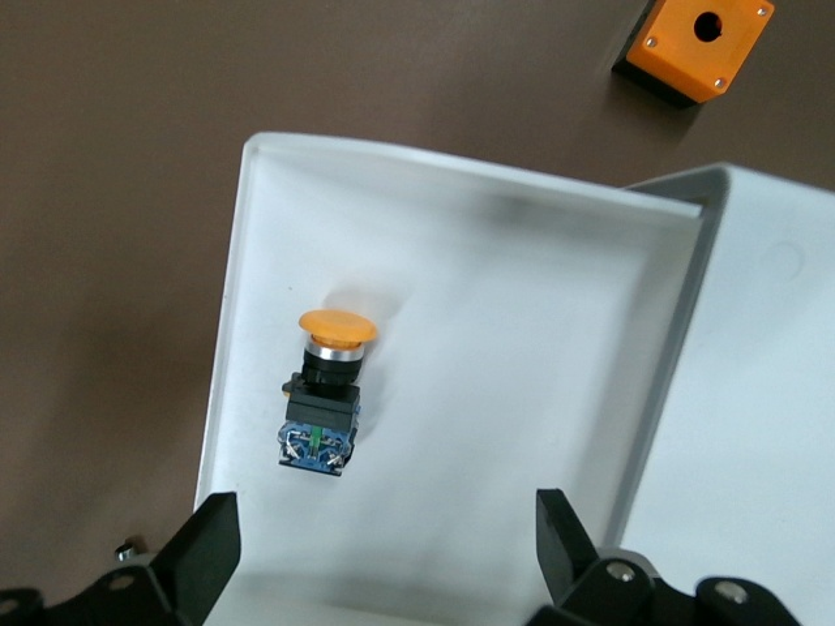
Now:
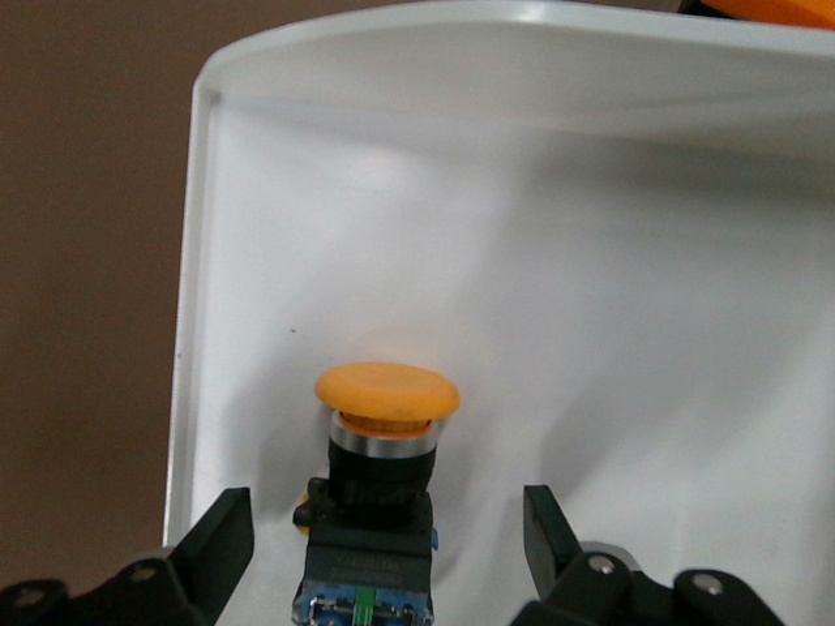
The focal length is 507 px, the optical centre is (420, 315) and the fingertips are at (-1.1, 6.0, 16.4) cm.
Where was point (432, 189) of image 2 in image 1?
[384, 218]
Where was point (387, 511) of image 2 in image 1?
[331, 388]
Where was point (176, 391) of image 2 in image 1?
[222, 317]
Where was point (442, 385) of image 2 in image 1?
[368, 325]
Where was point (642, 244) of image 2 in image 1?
[499, 258]
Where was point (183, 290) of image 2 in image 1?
[230, 260]
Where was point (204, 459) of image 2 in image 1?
[234, 358]
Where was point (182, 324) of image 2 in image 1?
[228, 279]
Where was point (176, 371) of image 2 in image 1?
[223, 305]
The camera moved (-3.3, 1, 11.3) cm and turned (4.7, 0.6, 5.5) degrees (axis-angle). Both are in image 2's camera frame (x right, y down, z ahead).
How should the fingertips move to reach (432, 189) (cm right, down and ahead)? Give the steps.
Same point in image 1: (384, 218)
Lens distortion: small
Corrected for the turn = (384, 218) rotated by (-4.7, -0.6, -5.5) degrees = (372, 264)
Parallax in y = 264 − 189 = 75 px
Pixels from centre = 264 − 315 = -51 px
Depth = (focal length × move down − pixels from centre × move ahead) / parallax = (507 × 1 − (-51) × 11.3) / 75 = (507 − (-576.3)) / 75 = 1083.3 / 75 = 14.4 cm
Right of the camera = (x − centre x) × depth / focal length = (432 − 420) × 14.4 / 507 = 0.3 cm
Down from the camera = (y − centre y) × depth / focal length = (189 − 315) × 14.4 / 507 = -3.6 cm
From the fingertips = (right, down, depth) − fingertips = (0.3, -3.6, 14.4) − (-1.1, 6.0, 16.4) = (1.4, -9.6, -2.0) cm
Between the fingers? no
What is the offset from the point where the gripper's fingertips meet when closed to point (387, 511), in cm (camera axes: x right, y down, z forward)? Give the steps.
Same point in image 1: (331, 388)
Lens distortion: small
Corrected for the turn = (331, 388) rotated by (-4.7, -0.6, -5.5) degrees = (334, 440)
Parallax in y = 440 − 511 = -71 px
Pixels from centre = 440 − 315 = 125 px
Depth = (focal length × move down − pixels from centre × move ahead) / parallax = (507 × 1 − 125 × 11.3) / (-71) = (507 − 1412.5) / (-71) = -905.5 / (-71) = 12.8 cm
Right of the camera = (x − centre x) × depth / focal length = (387 − 420) × 12.8 / 507 = -0.8 cm
Down from the camera = (y − centre y) × depth / focal length = (511 − 315) × 12.8 / 507 = 4.9 cm
From the fingertips = (right, down, depth) − fingertips = (-0.8, 4.9, 12.8) − (-1.1, 6.0, 16.4) = (0.3, -1.1, -3.6) cm
Between the fingers? maybe
